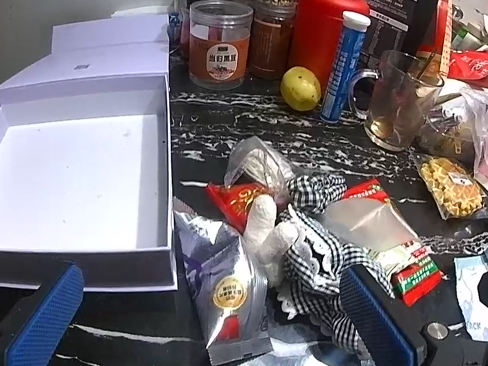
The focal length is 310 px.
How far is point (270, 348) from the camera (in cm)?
19.2
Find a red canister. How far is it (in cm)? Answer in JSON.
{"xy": [327, 34], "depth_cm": 34.9}
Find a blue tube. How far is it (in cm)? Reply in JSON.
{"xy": [342, 69], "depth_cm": 33.1}
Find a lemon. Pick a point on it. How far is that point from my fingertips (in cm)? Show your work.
Where the fingertips would meet: pixel (208, 255), depth: about 13.1 cm
Lemon: pixel (301, 89), depth: about 36.5 cm
Forward = object depth - fingertip depth = 36.5 - 13.1 = 23.4 cm
Right of the fingertips: about 11.5 cm
Down from the fingertips: about -13.9 cm
Distance = sqrt(forward^2 + right^2 + down^2) = sqrt(23.4^2 + 11.5^2 + (-13.9)^2) = 29.5 cm
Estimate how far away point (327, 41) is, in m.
0.35
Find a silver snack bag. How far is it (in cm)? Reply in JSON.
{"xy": [230, 287], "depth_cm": 18.0}
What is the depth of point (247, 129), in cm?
36.6
